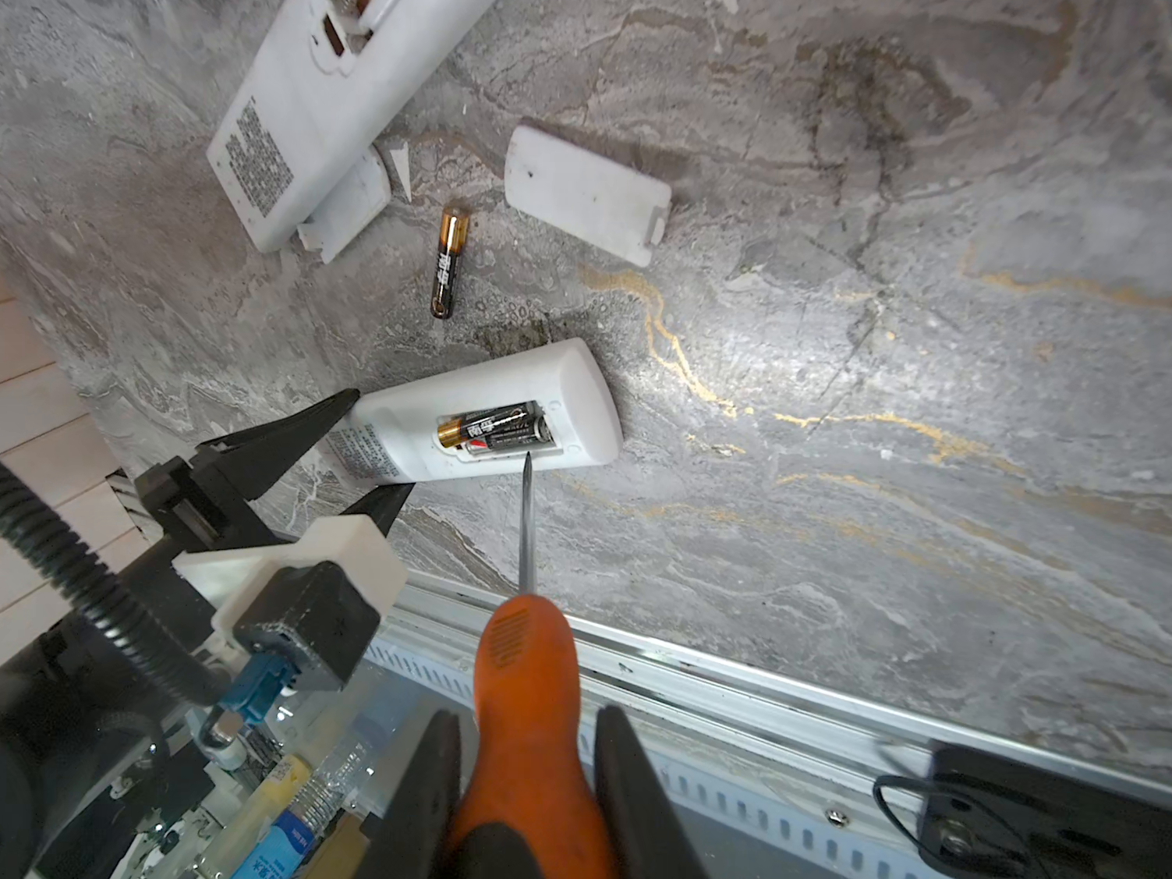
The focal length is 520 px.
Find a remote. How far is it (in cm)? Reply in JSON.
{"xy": [577, 395], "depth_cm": 19.6}
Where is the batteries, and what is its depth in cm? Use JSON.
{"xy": [495, 430], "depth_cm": 21.7}
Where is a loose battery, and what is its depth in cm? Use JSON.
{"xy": [451, 260], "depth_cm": 20.8}
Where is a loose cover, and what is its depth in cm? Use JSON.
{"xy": [589, 193], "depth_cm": 16.8}
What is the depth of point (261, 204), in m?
0.234
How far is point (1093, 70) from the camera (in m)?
0.110
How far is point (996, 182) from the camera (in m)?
0.125
